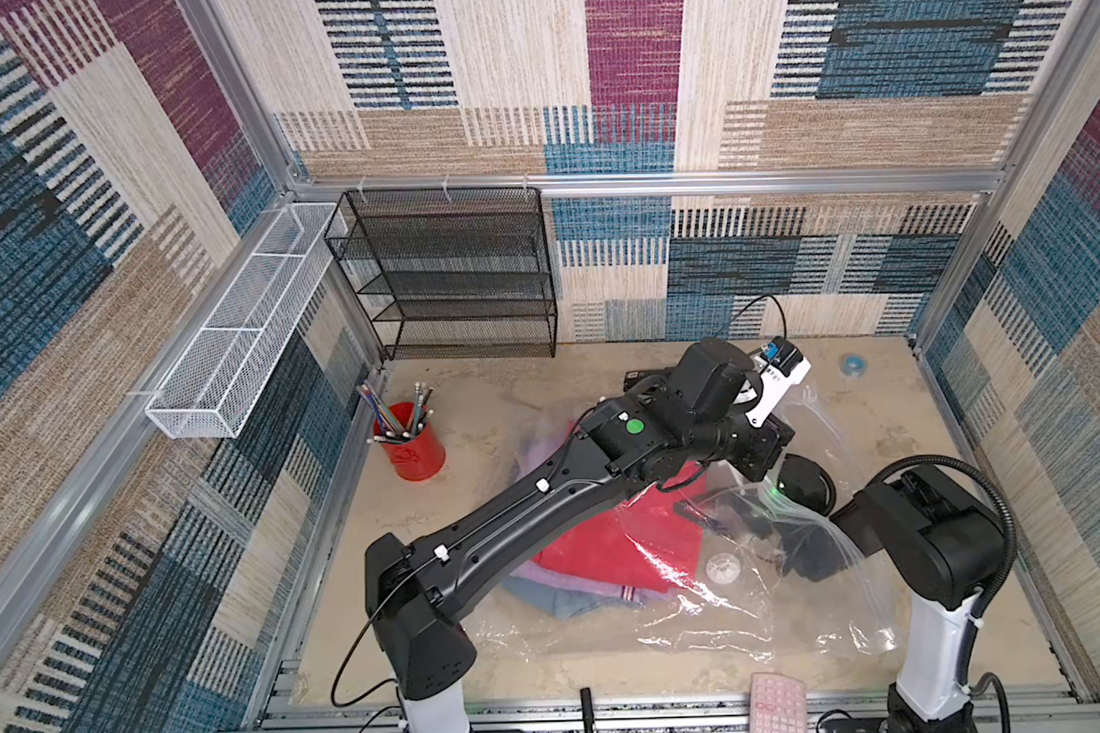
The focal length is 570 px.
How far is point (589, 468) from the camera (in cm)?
48.5
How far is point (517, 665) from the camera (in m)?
0.832
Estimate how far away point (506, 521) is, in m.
0.460
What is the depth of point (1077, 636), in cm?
86.1
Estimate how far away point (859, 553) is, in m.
0.670
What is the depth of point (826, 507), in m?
0.789
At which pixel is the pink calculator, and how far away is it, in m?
(778, 711), 0.774 m
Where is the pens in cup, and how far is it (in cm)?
(419, 412), 94.0 cm
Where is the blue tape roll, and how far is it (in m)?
(854, 366), 1.185 m
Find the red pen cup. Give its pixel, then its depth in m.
(420, 458), 0.986 m
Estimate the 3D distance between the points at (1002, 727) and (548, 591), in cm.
63.3
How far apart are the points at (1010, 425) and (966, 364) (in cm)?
16.3
